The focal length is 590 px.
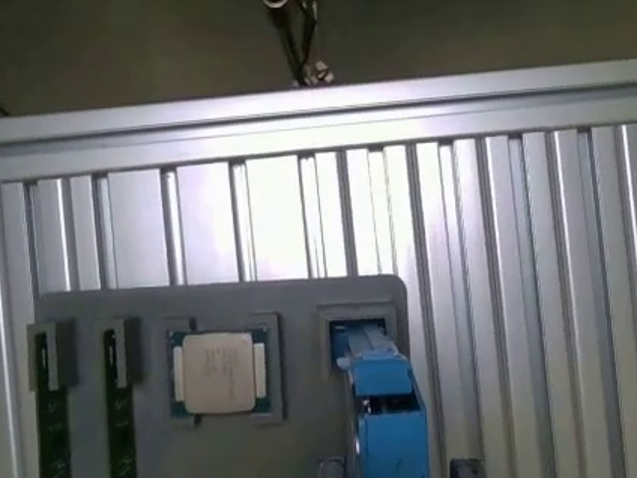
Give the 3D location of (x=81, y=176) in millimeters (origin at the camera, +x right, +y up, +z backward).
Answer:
(-133, 35, -341)

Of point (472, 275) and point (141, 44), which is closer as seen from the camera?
point (472, 275)

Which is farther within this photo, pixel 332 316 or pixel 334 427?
pixel 334 427

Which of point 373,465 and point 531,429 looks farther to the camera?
point 531,429

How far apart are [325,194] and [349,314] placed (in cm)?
7.4

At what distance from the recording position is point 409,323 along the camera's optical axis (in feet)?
1.075

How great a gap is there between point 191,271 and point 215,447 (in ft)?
0.320

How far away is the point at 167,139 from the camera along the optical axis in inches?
13.40

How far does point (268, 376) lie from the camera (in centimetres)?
31.7

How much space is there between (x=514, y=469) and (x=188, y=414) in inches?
7.20

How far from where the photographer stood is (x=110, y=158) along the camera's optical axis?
1.117 feet

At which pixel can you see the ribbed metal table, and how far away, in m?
(624,271), 0.324 m

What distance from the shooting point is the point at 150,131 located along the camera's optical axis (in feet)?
1.120

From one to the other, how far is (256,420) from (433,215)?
0.148 meters

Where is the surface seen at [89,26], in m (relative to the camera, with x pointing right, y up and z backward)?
(-0.452, 0.420, -1.194)

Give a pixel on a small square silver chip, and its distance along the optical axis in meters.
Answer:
(224,375), 0.313 meters

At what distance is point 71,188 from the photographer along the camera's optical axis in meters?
0.341

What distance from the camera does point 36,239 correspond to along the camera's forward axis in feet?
1.128

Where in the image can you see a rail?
(322, 102)

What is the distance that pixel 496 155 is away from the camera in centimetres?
33.1
